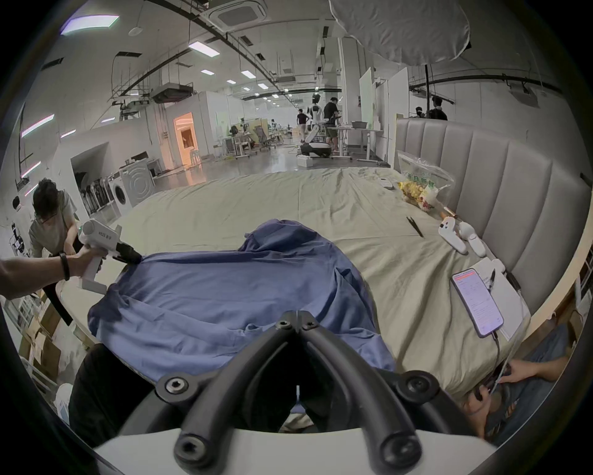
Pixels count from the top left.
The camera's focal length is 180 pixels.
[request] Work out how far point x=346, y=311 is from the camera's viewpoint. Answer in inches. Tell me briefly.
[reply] 10.1 inches, roughly.
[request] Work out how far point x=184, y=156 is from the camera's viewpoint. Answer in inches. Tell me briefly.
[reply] 227.1 inches, roughly.
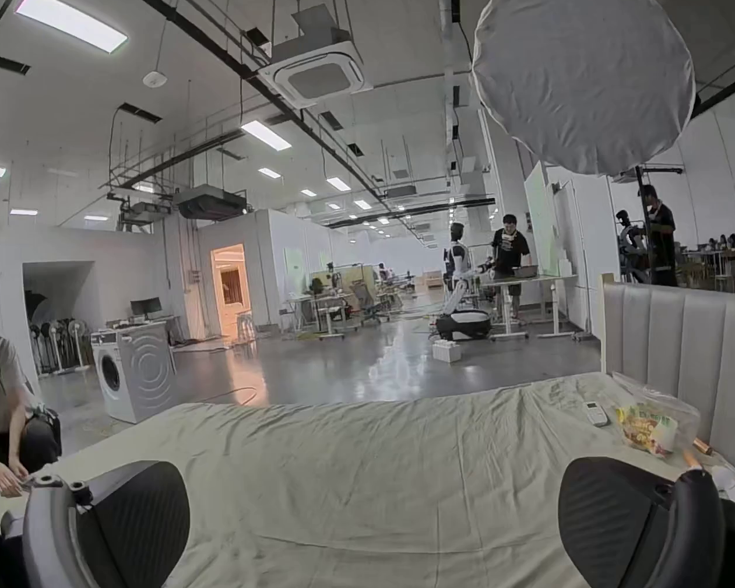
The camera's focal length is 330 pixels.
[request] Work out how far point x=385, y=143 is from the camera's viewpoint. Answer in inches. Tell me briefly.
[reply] 305.8 inches, roughly.
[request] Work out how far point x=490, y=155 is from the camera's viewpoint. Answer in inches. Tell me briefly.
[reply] 222.9 inches, roughly.
